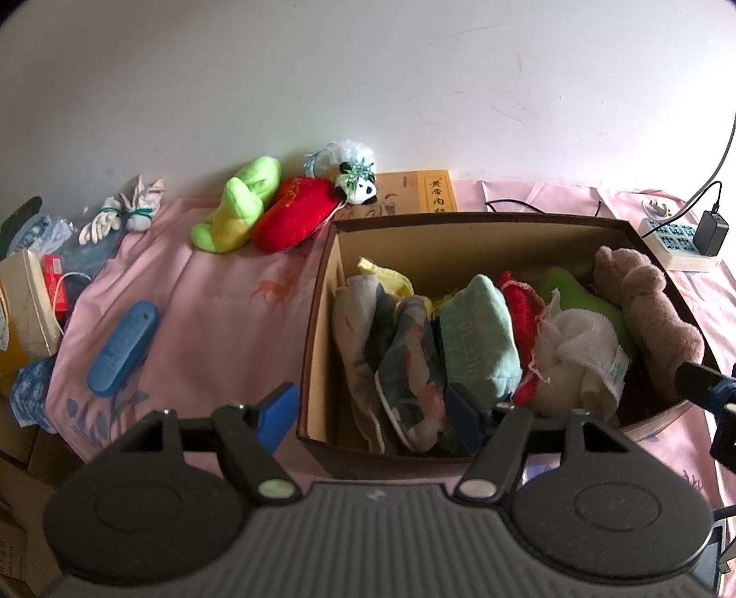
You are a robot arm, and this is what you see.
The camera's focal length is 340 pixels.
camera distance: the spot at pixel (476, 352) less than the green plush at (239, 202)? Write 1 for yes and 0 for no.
1

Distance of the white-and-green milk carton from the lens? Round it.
not in view

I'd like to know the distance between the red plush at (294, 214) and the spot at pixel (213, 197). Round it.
around 26 centimeters

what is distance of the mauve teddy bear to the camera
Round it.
around 20 centimeters

